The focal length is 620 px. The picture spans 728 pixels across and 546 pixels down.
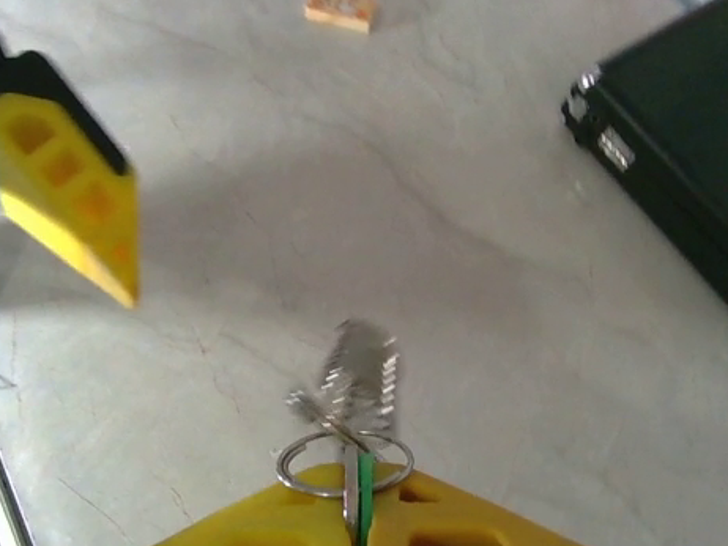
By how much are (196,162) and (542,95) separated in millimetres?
313

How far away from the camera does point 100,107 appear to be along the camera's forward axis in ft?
1.69

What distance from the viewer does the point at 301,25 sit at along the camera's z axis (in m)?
0.56

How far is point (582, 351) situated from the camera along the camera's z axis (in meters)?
0.48

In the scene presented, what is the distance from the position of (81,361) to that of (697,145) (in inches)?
19.10

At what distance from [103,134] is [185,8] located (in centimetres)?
44.8

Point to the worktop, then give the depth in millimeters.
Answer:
[516,284], 492 millimeters

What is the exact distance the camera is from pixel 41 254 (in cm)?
46.3

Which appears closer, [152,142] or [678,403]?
[678,403]

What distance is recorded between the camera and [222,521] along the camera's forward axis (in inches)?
2.90

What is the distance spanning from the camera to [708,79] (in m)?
0.50

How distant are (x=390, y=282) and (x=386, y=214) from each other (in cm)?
5.8

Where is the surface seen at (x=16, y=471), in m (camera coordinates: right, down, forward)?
(-0.233, 0.133, 0.408)

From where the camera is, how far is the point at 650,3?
615 millimetres

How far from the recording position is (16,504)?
0.40 metres

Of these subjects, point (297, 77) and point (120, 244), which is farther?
point (297, 77)

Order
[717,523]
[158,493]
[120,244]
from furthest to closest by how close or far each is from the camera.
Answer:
1. [717,523]
2. [158,493]
3. [120,244]

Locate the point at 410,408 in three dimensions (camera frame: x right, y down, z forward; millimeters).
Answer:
(34, 98, 450)

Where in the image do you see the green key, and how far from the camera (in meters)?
[361, 475], 0.084 meters
